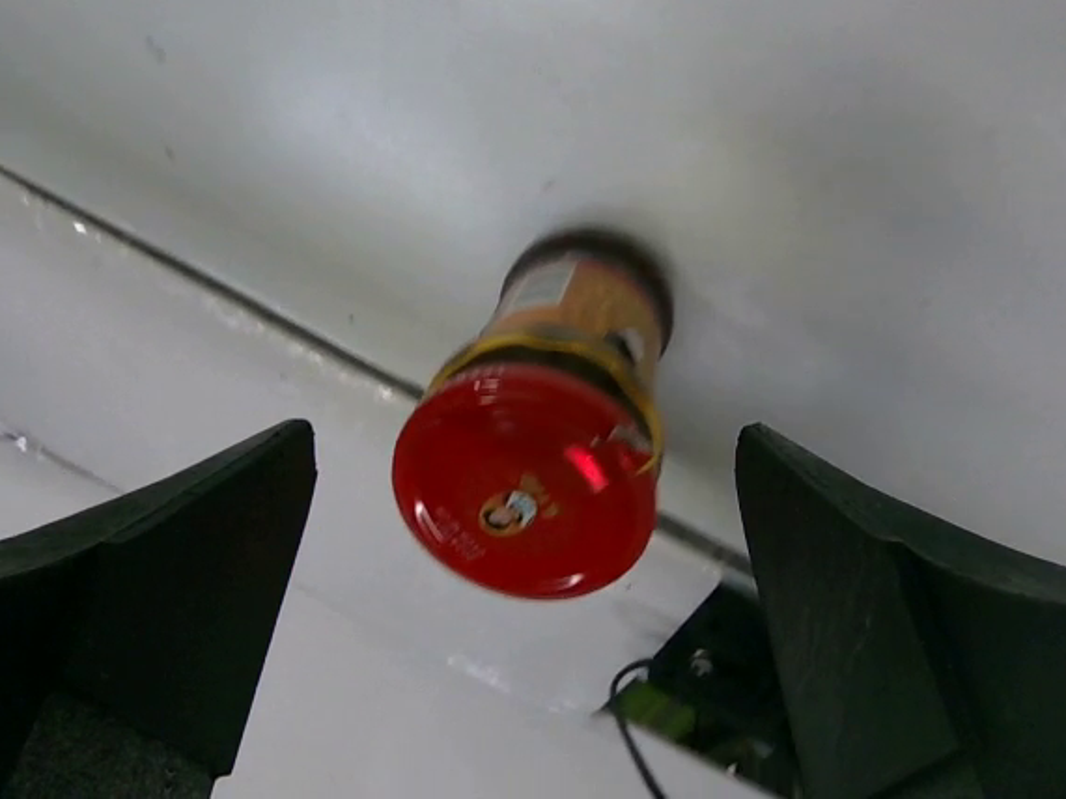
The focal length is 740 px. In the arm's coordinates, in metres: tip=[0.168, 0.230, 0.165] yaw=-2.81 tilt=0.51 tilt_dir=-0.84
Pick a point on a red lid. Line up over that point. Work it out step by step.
Red lid: pixel (519, 486)
Spot straight below the gripper: (545, 392)
Offset right in the picture ~ -0.004 m
Offset up in the picture ~ -0.022 m
Picture right, in the arm's axes = (cos(yaw), sin(yaw)) = (cos(-2.81), sin(-2.81)) = (-0.946, -0.326)
Picture up, in the arm's axes = (-sin(yaw), cos(yaw)) = (0.326, -0.946)
Move = offset right * picture right + offset up * picture up = -0.004 * (-0.946, -0.326) + (-0.022) * (0.326, -0.946) = (-0.003, 0.022) m
Target = tip + move = (0.168, 0.230) + (-0.003, 0.022) = (0.165, 0.252) m
Length of the move = sqrt((-0.003)**2 + 0.022**2) = 0.022 m
Already lined up (within 0.02 m)? 0.022 >= 0.02, so no
